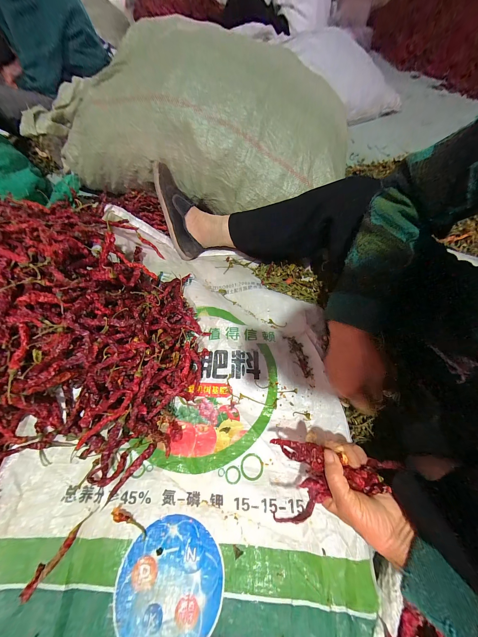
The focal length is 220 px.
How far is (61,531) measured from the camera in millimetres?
326

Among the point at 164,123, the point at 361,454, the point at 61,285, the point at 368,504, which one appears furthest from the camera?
the point at 164,123

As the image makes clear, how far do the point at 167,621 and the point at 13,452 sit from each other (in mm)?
326

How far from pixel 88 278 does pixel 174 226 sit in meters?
0.25

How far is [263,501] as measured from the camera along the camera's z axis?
1.094ft

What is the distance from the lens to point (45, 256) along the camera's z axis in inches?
14.62

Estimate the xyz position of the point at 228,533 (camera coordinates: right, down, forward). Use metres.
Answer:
(-0.016, 0.324, 0.326)

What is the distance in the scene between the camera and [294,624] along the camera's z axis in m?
0.28

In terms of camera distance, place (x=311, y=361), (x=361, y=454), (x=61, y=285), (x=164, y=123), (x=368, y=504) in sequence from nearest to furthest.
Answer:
(x=368, y=504)
(x=361, y=454)
(x=61, y=285)
(x=311, y=361)
(x=164, y=123)

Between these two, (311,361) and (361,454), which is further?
(311,361)

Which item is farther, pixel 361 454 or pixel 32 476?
pixel 32 476

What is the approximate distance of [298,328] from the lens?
46.3cm

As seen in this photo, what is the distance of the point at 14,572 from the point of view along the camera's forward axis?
30.2 centimetres

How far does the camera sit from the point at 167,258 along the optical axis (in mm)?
567

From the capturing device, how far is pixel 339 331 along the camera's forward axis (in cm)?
31.0

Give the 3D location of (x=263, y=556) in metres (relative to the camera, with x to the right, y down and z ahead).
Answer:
(0.034, 0.341, 0.310)

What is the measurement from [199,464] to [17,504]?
27.4 centimetres

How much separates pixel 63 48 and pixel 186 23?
54.2cm

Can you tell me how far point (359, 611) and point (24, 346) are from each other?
0.58 m

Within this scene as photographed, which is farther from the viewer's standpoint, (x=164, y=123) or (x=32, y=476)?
(x=164, y=123)

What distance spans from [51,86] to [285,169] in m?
1.01

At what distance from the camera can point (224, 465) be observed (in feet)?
1.18

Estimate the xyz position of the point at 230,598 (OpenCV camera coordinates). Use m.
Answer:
(-0.011, 0.379, 0.293)
